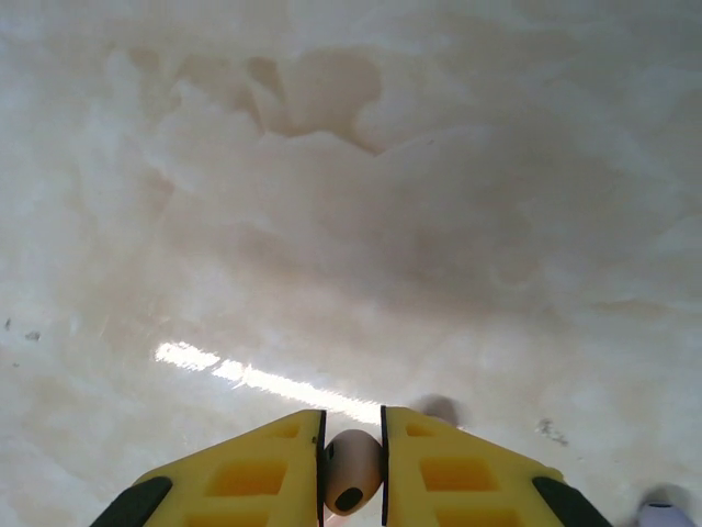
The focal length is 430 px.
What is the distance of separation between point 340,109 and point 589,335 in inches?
4.02

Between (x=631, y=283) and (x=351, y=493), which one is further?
(x=631, y=283)

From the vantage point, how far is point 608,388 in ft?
0.44

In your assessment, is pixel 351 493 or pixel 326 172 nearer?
pixel 351 493

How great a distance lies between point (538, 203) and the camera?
0.13 meters

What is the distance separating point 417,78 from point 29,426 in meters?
0.18

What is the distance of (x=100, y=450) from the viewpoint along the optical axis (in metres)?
0.16

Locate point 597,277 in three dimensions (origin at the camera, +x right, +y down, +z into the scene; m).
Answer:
(0.074, 0.003, 0.128)

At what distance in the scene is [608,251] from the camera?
0.13 meters

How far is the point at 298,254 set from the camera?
0.444 feet

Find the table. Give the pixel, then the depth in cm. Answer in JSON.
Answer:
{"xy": [329, 220], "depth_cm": 13.2}

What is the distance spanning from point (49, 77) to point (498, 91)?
0.441 feet

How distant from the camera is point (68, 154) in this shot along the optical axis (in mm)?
136

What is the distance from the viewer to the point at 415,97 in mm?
123

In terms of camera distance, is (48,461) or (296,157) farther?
(48,461)

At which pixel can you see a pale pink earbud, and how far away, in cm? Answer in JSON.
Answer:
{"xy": [352, 470], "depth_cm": 8.0}

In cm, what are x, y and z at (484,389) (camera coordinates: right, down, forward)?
(4.3, 3.9, 13.9)

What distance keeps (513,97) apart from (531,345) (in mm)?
74

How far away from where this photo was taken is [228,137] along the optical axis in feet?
0.43
